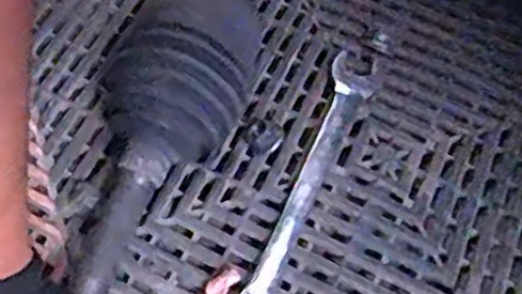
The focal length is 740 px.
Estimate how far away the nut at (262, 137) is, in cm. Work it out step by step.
Endpoints: (244, 136), (284, 136)
True size ≈ 2.5 cm
Size in pixels = 284 - 244 = 40 px
Depth = focal length * true size / size in pixels = 740 * 2.5 / 40 = 46.2 cm
